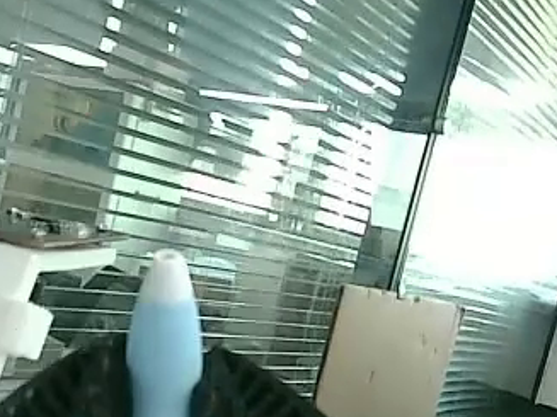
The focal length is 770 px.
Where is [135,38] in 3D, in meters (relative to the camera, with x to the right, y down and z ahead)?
(-0.163, -0.195, 0.877)

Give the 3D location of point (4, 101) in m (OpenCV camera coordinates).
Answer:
(-0.275, -0.109, 0.756)

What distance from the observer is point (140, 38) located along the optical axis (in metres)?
0.884

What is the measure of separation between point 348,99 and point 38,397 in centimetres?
112.9

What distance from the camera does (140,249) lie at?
3.079 feet

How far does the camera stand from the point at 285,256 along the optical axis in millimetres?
1176

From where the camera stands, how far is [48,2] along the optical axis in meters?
0.777

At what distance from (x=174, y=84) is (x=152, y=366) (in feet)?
2.755

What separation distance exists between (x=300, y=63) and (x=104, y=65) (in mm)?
348

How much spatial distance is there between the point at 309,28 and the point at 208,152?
250 mm

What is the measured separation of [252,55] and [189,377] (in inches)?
36.96

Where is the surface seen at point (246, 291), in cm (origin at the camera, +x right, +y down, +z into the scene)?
(-4.7, 12.2, 111.9)

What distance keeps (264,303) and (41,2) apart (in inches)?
22.34

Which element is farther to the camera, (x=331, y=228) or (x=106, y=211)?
(x=331, y=228)

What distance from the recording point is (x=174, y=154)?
0.957 metres

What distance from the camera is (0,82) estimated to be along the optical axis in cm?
74.8

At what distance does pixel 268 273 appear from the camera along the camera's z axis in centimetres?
114.9

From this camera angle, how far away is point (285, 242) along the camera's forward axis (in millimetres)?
1170

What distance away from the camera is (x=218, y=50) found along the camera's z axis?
3.235 ft
